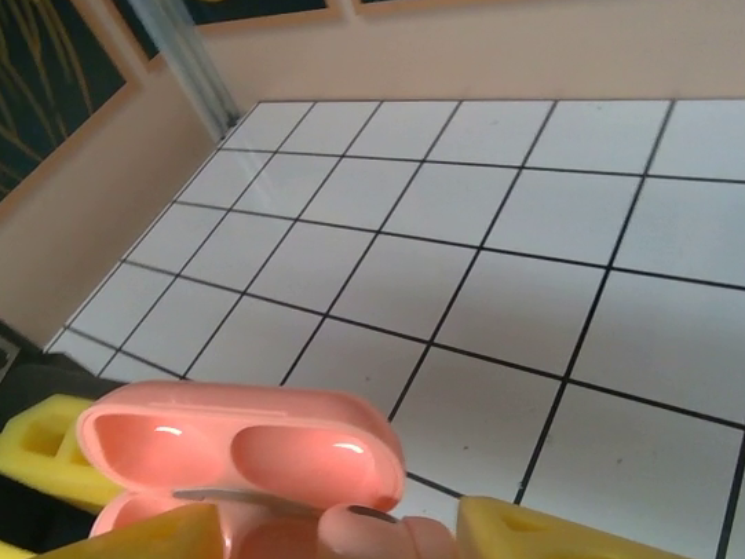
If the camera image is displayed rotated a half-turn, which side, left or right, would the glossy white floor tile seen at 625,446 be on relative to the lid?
left
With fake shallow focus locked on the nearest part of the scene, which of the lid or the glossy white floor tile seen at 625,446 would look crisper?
the lid
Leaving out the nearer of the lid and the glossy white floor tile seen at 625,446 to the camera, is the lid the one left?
no
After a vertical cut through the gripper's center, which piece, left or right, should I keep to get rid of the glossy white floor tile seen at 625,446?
left
